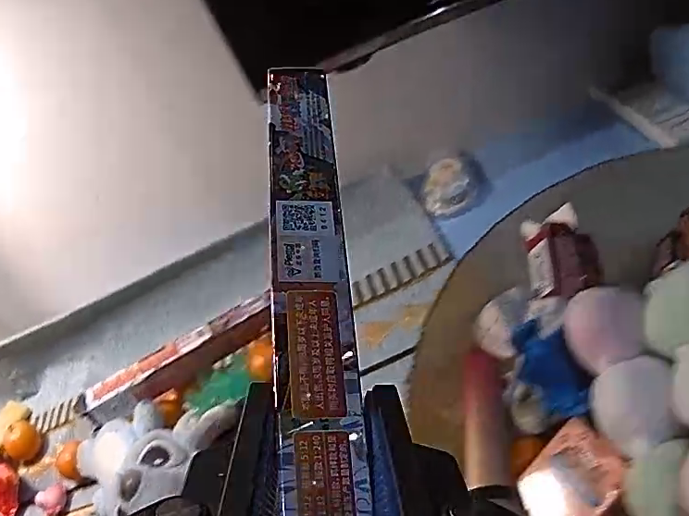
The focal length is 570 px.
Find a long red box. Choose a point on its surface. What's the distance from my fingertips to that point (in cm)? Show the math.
Where the fingertips would meet: pixel (316, 412), depth ≈ 12.9 cm
Long red box: pixel (314, 323), depth ≈ 12.2 cm
Forward = object depth − fingertip depth = 12.2 − 12.9 = -0.7 cm
Right of the fingertips ≈ -0.1 cm
Down from the fingertips ≈ -2.2 cm
Total distance = √(forward² + right² + down²) = √((-0.7)² + (-0.1)² + (-2.2)²) = 2.3 cm
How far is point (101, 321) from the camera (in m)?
0.48
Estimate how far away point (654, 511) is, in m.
0.15
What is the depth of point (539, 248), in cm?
28.6
